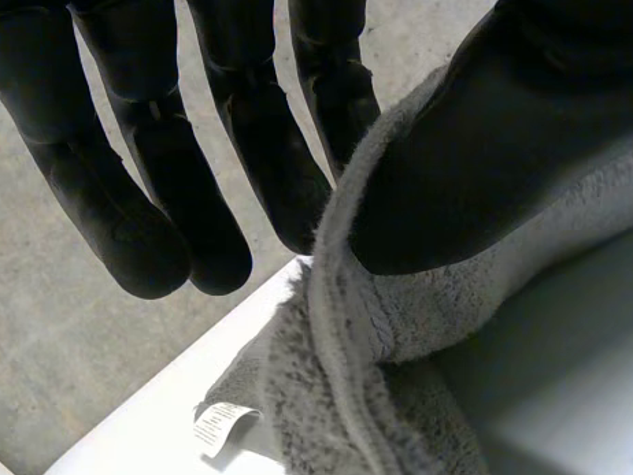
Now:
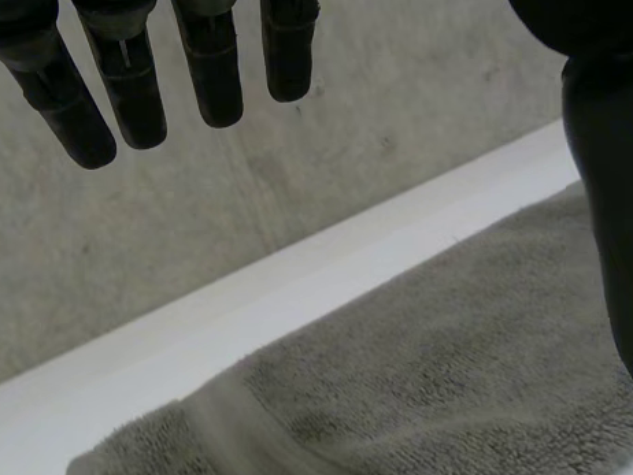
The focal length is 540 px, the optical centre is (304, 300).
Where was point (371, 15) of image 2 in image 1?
out of view
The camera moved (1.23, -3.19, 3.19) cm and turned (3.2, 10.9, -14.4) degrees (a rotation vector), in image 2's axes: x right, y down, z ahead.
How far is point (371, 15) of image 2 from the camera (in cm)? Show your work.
Match in image 1: out of view, so can't triangulate
Estimated depth ~ 70.8 cm
